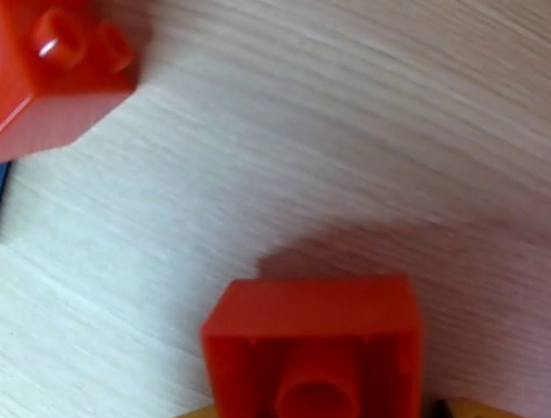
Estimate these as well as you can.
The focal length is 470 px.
Depth of the red lego at (314, 375) from the viewer? A rough figure will do.
I'd say 0.06 meters.

Depth of point (475, 307) from the viewer? A rough figure will do.
I'd say 0.08 meters.

Depth of point (178, 11) from the viewer? A rough figure will do.
I'd say 0.08 meters.

Depth of point (463, 237) from the viewer? A rough figure will do.
I'd say 0.08 meters.

